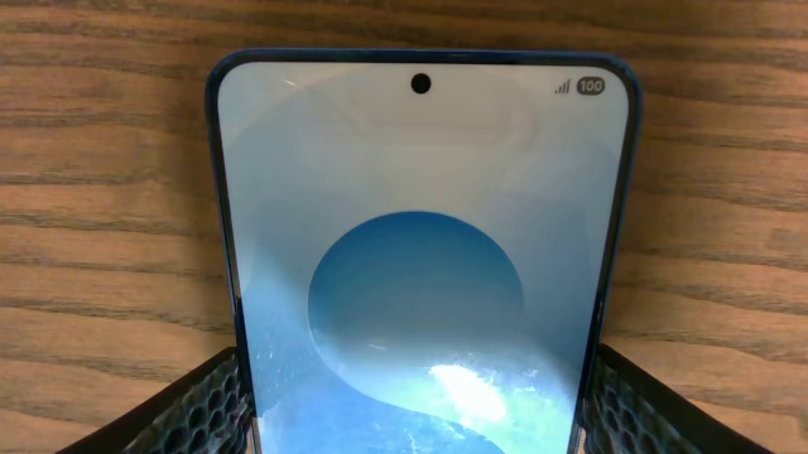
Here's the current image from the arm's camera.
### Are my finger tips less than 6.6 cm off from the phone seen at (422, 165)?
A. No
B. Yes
B

